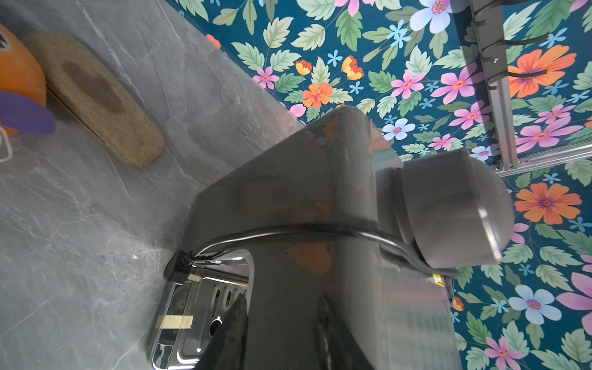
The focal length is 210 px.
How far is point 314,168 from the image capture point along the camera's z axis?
13.5 cm

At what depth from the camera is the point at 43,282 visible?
0.201 m

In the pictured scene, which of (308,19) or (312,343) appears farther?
(308,19)

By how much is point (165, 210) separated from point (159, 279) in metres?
0.085

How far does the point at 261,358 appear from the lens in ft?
0.363

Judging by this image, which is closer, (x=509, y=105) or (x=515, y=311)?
(x=509, y=105)

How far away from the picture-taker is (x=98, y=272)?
23.0cm

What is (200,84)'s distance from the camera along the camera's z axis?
38.5 centimetres

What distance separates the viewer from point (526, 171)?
661 millimetres

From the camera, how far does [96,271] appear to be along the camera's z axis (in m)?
0.229

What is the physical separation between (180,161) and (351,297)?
31.3 centimetres

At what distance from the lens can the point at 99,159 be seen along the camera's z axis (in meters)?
0.255

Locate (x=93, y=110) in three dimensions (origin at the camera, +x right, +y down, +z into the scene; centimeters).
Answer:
(-21.6, -8.0, 23.2)

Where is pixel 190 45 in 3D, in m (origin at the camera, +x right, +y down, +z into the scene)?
(-0.180, -0.248, 0.389)

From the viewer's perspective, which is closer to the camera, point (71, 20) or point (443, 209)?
point (443, 209)

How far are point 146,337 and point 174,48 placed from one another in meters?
0.415

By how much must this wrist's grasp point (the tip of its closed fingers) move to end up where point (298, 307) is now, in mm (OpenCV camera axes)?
(6, 7, 10)

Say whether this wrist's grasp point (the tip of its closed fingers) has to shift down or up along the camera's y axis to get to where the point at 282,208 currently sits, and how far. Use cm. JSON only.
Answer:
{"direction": "up", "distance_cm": 3.6}

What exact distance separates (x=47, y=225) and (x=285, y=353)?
0.271m

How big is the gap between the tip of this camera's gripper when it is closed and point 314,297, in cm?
1.5

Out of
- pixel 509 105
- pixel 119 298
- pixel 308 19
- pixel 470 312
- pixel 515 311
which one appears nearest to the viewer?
pixel 119 298

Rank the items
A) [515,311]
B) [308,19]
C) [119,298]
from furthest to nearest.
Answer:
[515,311] > [308,19] > [119,298]

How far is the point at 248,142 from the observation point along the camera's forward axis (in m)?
0.433

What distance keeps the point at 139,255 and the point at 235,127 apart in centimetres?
26.3

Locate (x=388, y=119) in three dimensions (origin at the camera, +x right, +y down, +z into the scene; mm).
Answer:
(289, -176, 585)

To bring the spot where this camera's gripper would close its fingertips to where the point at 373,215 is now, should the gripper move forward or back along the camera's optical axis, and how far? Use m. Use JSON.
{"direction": "forward", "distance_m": 0.018}

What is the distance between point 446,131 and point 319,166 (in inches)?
26.03
